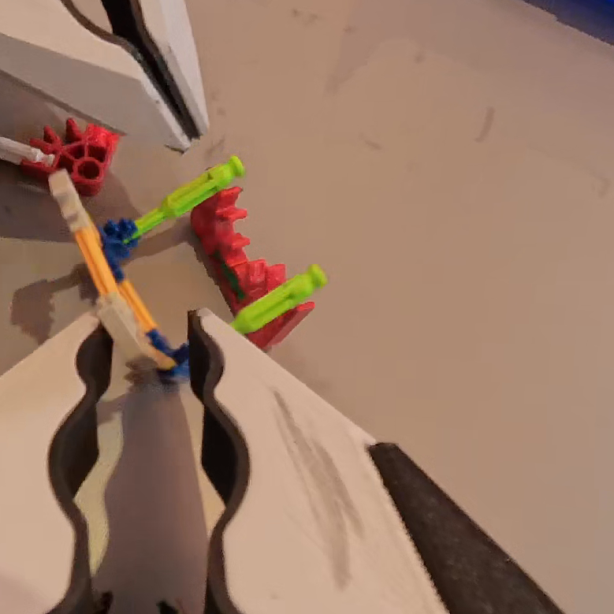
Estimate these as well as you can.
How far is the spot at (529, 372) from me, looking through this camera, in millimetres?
216 mm
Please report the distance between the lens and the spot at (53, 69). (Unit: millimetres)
129 mm
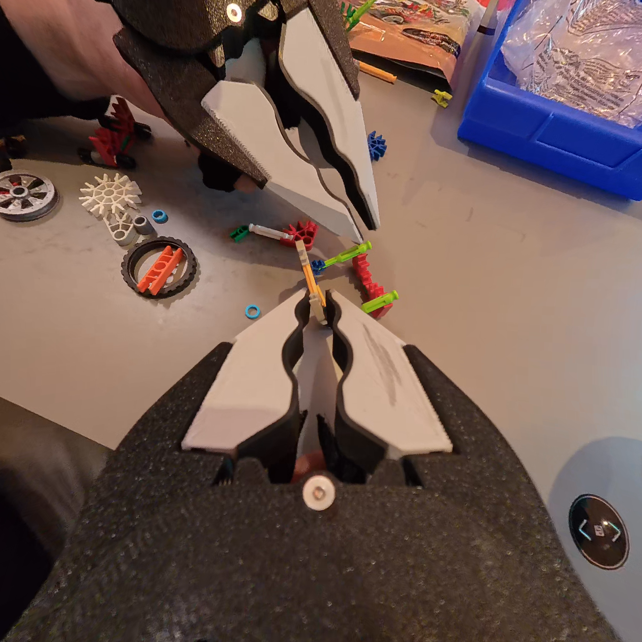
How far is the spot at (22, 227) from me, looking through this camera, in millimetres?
182 mm
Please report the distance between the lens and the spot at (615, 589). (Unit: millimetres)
143 mm
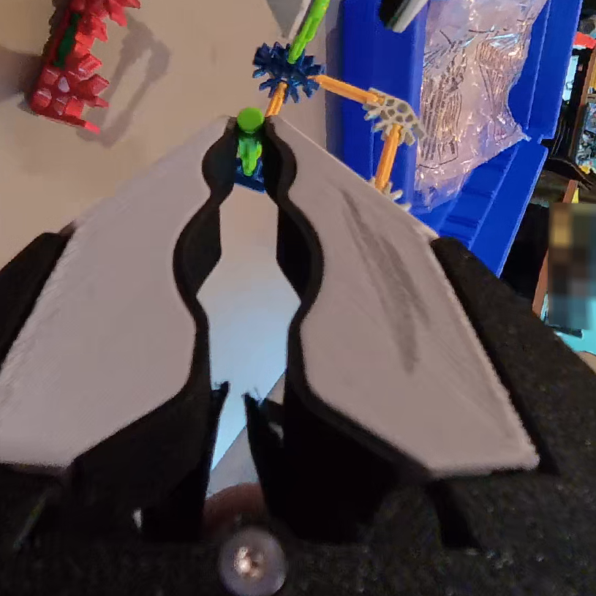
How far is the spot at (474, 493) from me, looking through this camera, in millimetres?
68 mm
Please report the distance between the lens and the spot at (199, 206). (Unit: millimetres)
100 mm
